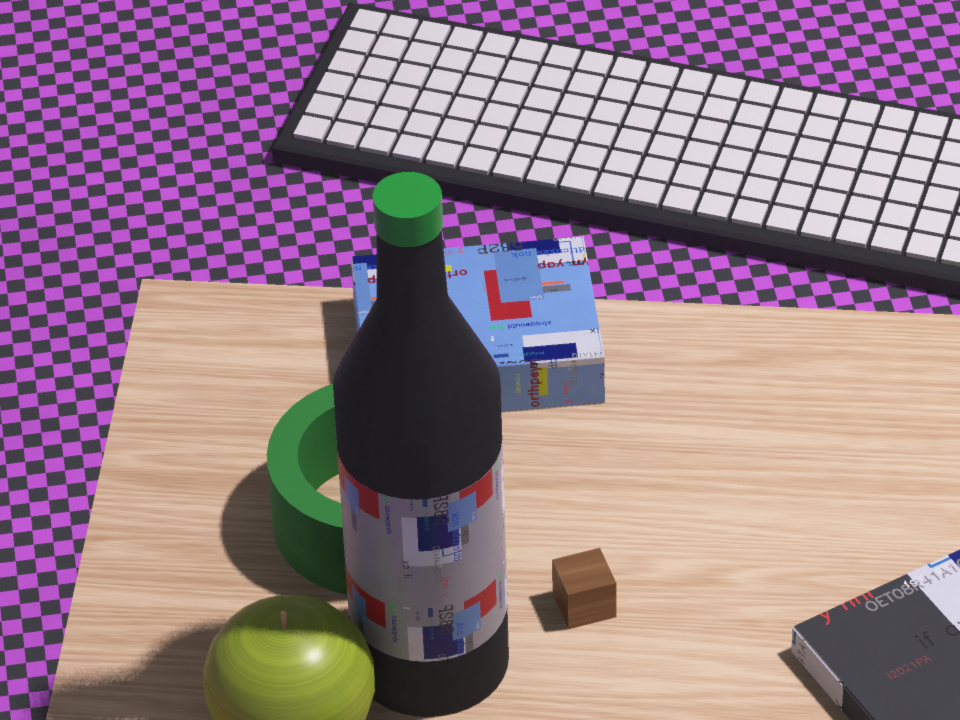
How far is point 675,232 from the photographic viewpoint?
7.224 feet

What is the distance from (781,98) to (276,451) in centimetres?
39.8

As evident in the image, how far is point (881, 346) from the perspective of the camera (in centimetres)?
214.6

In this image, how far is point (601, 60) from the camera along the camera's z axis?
229.1 centimetres

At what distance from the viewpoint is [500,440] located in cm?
188.5

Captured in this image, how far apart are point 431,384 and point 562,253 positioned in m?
0.333

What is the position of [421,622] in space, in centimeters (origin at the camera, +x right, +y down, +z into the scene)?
(-2.7, 12.2, 192.6)

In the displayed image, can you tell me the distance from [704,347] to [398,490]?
32.9 centimetres

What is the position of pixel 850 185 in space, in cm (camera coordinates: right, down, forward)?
(19.8, -9.3, 221.3)

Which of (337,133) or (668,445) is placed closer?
(668,445)

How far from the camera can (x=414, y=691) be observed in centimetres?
196.1

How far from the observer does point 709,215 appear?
219.9cm

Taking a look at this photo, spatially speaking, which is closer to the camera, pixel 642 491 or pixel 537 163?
pixel 642 491

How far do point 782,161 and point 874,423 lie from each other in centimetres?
18.8

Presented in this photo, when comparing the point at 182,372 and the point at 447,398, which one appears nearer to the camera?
the point at 447,398

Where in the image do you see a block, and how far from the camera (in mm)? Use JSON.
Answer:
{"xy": [584, 588], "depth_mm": 1996}

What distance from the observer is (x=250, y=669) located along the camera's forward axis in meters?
1.907

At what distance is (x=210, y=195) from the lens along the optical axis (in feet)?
7.363
